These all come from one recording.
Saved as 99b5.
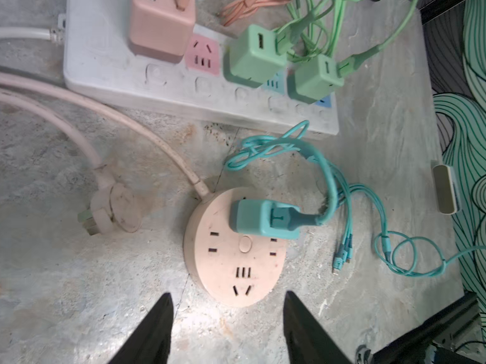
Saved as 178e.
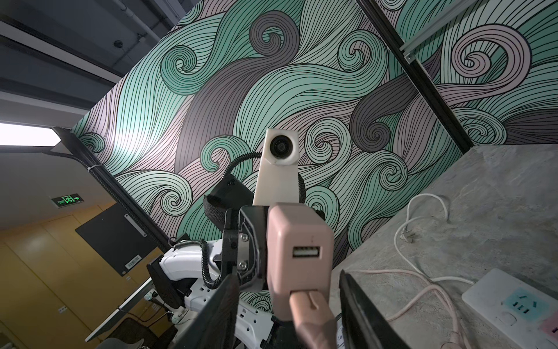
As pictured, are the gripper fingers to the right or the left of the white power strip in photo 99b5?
Right
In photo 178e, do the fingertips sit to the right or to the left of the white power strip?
Left
